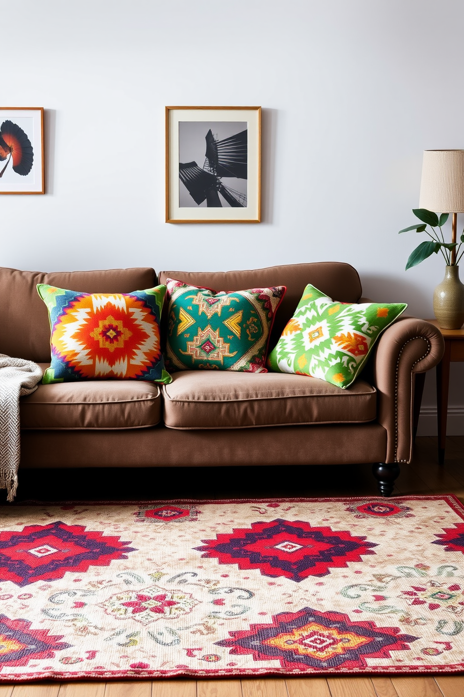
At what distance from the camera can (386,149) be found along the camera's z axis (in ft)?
11.1

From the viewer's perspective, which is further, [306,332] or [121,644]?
[306,332]

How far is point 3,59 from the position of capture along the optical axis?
3213mm

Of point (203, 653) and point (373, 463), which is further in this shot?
point (373, 463)

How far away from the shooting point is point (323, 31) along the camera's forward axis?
10.8ft

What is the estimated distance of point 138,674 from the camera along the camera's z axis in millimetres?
1479

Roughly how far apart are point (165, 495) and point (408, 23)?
263 cm

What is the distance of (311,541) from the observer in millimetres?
2164

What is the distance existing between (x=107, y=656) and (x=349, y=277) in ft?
7.07

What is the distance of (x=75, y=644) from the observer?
1.58 metres

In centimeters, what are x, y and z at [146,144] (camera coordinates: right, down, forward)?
(-44, -104, 332)

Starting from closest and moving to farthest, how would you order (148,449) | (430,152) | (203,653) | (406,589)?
1. (203,653)
2. (406,589)
3. (148,449)
4. (430,152)

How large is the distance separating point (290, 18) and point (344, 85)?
42 centimetres

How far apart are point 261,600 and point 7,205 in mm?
2423

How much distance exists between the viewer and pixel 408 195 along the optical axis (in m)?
3.41

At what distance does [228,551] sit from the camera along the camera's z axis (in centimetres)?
210

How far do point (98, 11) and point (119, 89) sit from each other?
14.9 inches

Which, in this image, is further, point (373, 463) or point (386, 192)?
point (386, 192)

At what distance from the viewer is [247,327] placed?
2.83m

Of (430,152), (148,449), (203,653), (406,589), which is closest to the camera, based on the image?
(203,653)

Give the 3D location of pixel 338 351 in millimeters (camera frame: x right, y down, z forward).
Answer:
(418, 10, 2529)

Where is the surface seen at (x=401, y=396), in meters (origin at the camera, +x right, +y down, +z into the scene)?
(0.65, 0.18, 2.50)

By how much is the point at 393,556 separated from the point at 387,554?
0.02 meters
